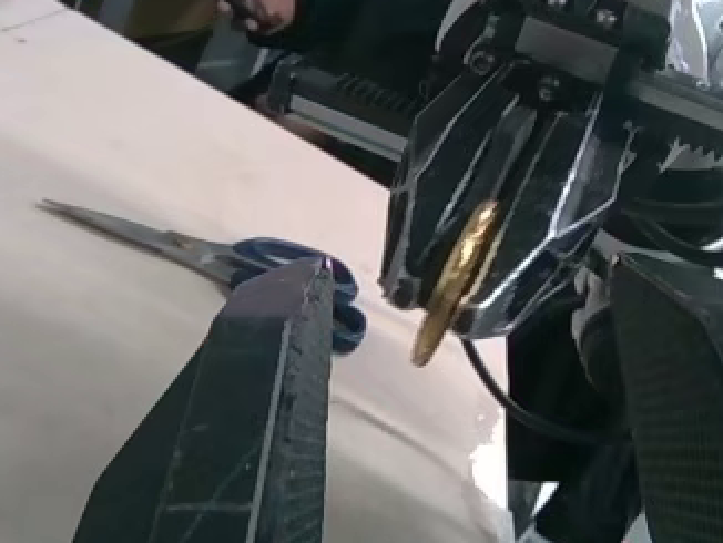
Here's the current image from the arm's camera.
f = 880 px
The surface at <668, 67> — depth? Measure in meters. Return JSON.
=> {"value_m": 0.174}
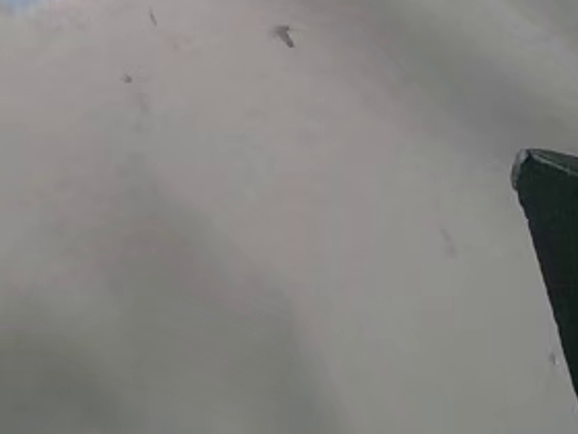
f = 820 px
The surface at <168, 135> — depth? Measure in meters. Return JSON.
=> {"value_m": 0.194}
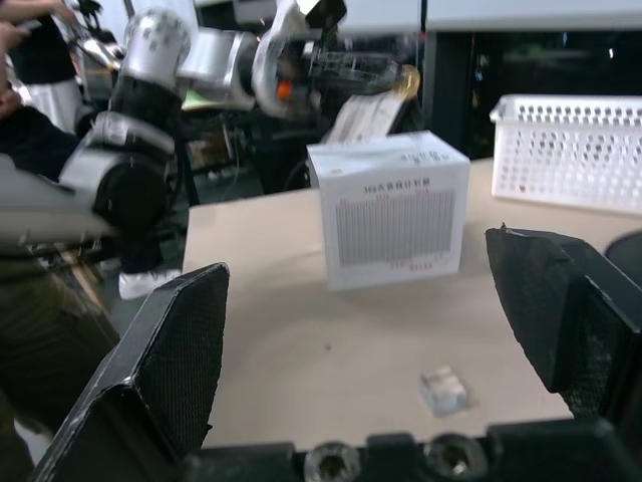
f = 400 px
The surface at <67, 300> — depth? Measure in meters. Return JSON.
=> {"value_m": 0.674}
